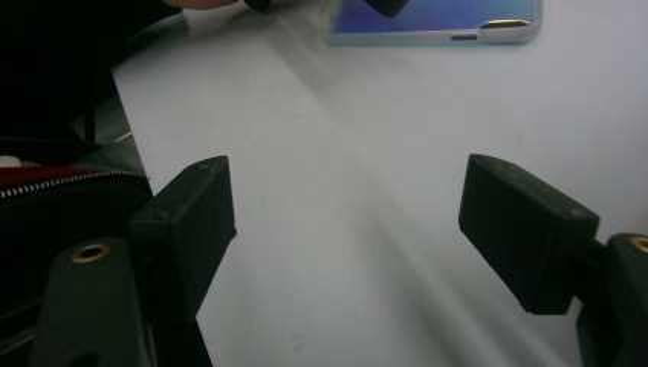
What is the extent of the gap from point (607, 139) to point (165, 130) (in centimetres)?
26.8

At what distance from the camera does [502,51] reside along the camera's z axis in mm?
204

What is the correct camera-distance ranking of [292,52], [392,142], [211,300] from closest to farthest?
[211,300]
[392,142]
[292,52]

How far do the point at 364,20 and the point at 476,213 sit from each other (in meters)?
0.205

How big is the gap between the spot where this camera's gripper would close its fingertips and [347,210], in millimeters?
62

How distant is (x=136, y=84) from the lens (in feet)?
0.946

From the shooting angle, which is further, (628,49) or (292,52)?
(292,52)

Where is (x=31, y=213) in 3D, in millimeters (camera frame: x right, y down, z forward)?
(-167, 17, 189)

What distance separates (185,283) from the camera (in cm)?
7.2

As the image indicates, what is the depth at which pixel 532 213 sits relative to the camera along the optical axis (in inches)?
2.99

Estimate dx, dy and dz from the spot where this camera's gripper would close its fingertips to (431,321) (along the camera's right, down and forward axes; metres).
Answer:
(0.036, 0.051, 0.024)

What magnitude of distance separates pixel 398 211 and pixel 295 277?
2.36 inches

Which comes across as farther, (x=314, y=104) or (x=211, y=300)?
(x=314, y=104)

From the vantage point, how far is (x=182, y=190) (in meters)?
0.081

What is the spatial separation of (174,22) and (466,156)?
0.311 metres

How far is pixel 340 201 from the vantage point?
0.177 m

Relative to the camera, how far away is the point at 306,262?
6.47 inches

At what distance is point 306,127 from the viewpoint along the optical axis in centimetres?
21.1

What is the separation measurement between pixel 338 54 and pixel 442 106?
9.0 cm

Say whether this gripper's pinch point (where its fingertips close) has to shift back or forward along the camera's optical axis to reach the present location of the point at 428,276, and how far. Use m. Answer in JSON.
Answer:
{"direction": "forward", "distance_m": 0.034}

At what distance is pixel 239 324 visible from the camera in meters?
0.156

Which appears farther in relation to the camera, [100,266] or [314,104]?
[314,104]

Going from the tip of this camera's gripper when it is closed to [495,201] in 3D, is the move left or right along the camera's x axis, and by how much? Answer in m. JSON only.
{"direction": "right", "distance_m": 0.038}

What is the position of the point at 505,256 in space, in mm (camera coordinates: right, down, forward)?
(47, 19, 86)

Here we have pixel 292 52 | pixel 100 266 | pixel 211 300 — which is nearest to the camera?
pixel 100 266

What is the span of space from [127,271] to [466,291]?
0.127 m

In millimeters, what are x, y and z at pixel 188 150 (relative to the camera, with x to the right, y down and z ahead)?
(-93, -22, 228)
